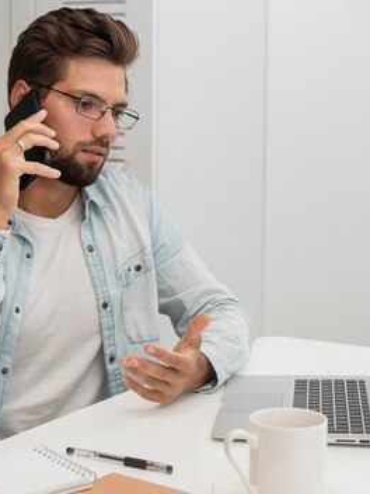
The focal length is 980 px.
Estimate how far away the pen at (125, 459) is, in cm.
123.5
